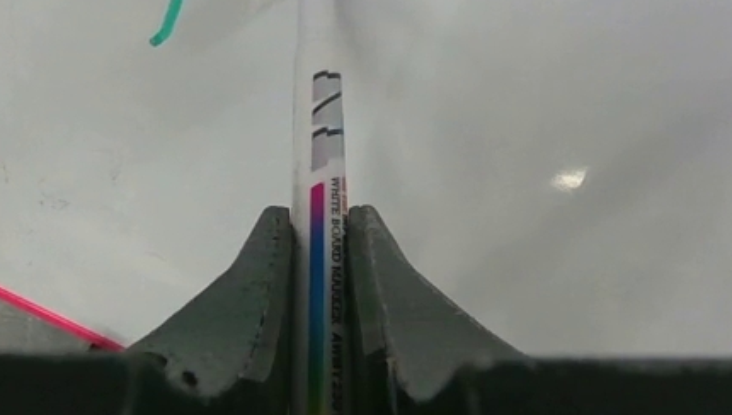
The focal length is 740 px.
- Determine the distance from the glossy white pink-framed whiteboard at pixel [635, 305] to pixel [281, 14]. Answer in cm.
- About 13.3 cm
- Is the glossy white pink-framed whiteboard at pixel [635, 305] less than 10 cm away from where the picture was taken? Yes or no?
- No
- What's the depth to pixel [198, 201]? Answer in cm.
- About 23.4 cm
